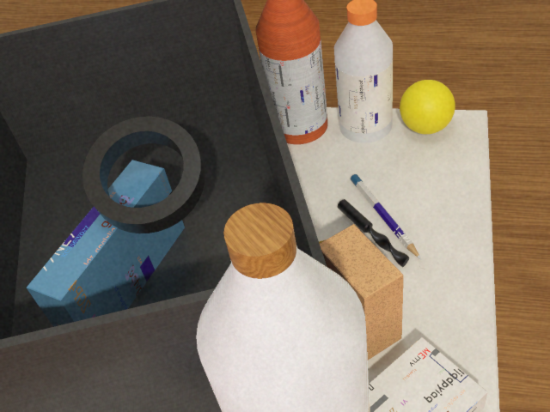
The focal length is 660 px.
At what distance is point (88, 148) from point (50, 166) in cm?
5.1

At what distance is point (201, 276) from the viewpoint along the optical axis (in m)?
0.661

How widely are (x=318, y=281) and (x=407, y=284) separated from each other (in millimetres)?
337

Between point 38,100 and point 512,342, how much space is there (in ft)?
3.496

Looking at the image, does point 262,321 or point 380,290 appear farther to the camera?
point 380,290

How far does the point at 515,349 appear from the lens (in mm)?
1369

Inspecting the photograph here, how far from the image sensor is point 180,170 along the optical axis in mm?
770

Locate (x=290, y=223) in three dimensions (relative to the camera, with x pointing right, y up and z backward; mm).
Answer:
(7, -8, -285)

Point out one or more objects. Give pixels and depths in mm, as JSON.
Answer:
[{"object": "pencil", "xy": [384, 215], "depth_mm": 678}]

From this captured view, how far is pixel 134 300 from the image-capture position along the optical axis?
0.652 metres

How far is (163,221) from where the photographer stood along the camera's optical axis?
0.578 m

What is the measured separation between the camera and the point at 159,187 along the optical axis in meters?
0.643

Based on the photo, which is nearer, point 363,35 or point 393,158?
point 363,35

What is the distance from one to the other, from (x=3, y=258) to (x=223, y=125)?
0.298 m

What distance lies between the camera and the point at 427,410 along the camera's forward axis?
51.2cm

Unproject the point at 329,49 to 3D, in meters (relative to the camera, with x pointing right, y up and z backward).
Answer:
(0.178, 0.511, -2.160)

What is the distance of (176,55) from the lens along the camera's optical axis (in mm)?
754
